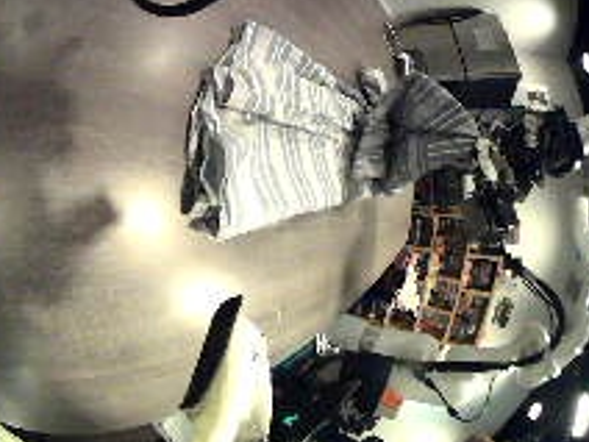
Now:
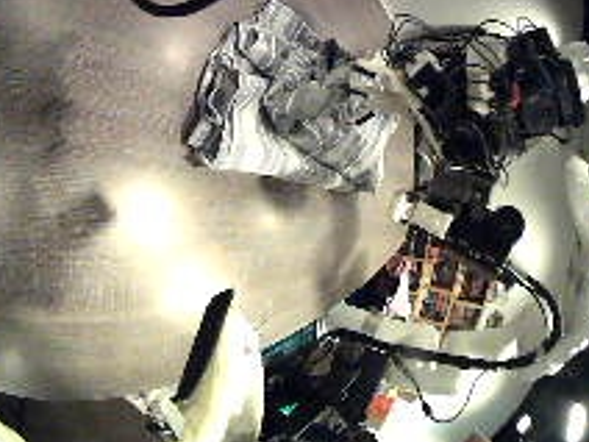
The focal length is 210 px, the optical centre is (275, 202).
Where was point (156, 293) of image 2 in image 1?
[140, 349]
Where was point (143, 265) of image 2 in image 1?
[122, 328]
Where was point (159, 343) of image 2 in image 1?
[151, 387]
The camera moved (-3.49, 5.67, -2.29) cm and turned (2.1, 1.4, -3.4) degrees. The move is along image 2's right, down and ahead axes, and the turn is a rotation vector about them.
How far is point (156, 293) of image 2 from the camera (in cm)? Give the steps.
In image 1: (140, 349)
Lens distortion: too large to triangulate
Depth by eye ≈ 16.8 cm
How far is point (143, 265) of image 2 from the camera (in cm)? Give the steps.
In image 1: (122, 328)
Lens distortion: too large to triangulate
Depth by eye ≈ 15.9 cm
